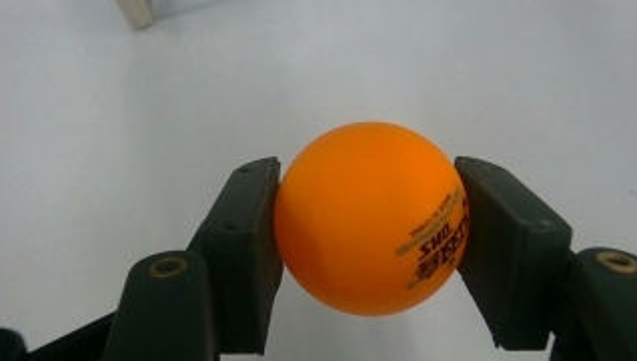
depth from camera for point <445, 33>
(Unit: cm) Format: JSON
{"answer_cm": 19.7}
Please verify whether the lens is less than 40cm from point <527, 87>. Format: JSON
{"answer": true}
If I'm looking through this camera, how far away is point <305, 141>? (Unit: cm) Format: JSON
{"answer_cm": 19.6}
